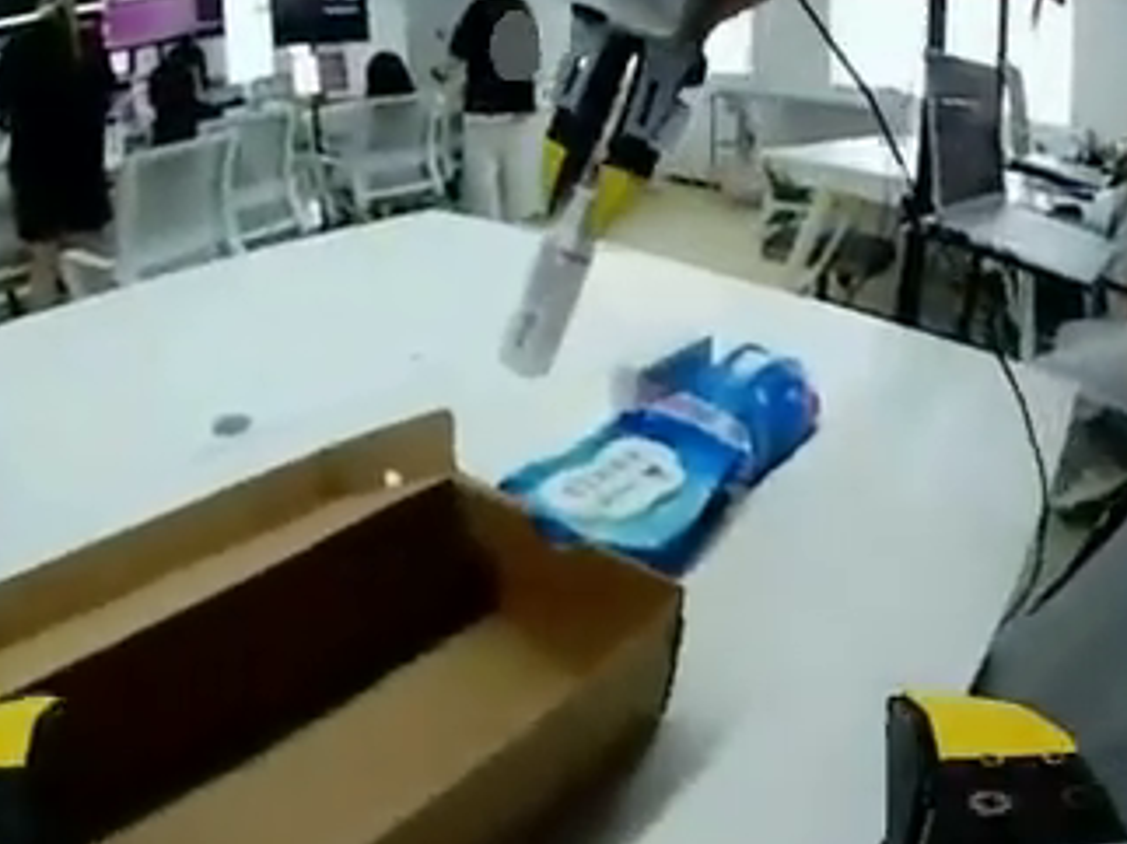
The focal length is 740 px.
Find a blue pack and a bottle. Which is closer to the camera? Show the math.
Blue pack: at (649, 485), depth ≈ 48.4 cm
Bottle: at (565, 257), depth ≈ 43.8 cm
Comparison: 43.8 < 48.4
Closer: bottle
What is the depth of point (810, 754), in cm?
31.3
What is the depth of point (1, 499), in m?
0.542
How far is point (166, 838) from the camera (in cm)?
27.5
